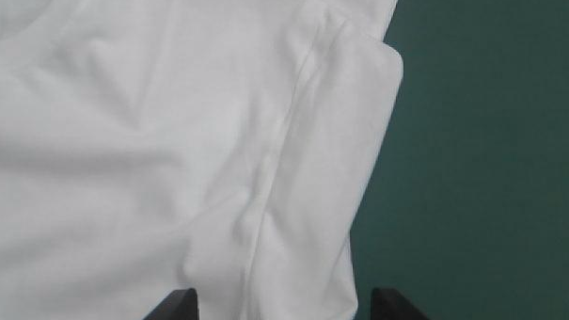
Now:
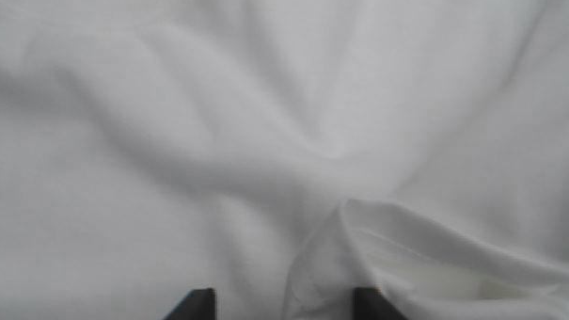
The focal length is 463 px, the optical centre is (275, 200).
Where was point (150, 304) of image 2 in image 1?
[52, 249]
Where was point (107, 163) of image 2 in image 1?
[12, 161]
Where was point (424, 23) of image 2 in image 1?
[209, 61]
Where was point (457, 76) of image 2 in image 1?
[229, 91]
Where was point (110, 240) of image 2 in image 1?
[19, 212]
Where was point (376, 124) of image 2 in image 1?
[187, 121]
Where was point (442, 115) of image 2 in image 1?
[223, 113]
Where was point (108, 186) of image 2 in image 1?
[14, 177]
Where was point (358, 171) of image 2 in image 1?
[179, 149]
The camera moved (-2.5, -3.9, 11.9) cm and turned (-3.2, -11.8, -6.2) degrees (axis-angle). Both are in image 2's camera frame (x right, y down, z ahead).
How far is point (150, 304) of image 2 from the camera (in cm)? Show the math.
Same point in image 1: (52, 249)
Lens distortion: small
With the camera's turn undone = (52, 249) rotated by (3.2, 11.8, 6.2) degrees = (158, 203)
Parallax in y = 203 - 304 = -101 px
Pixels from centre = 203 - 200 = 3 px
Depth = (focal length * move down - pixels from centre * move ahead) / parallax = (463 * (-3.9) - 3 * 11.9) / (-101) = (-1805.7 - 35.7) / (-101) = -1841.4 / (-101) = 18.2 cm
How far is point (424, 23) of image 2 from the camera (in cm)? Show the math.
Same point in image 1: (209, 61)
Lens distortion: small
With the camera's turn undone = (209, 61) rotated by (3.2, 11.8, 6.2) degrees = (321, 32)
Parallax in x = 321 - 424 = -103 px
Pixels from centre = 321 - 275 = 46 px
Depth = (focal length * move right - pixels from centre * move ahead) / parallax = (463 * (-2.5) - 46 * 11.9) / (-103) = (-1157.5 - 547.4) / (-103) = -1704.9 / (-103) = 16.6 cm
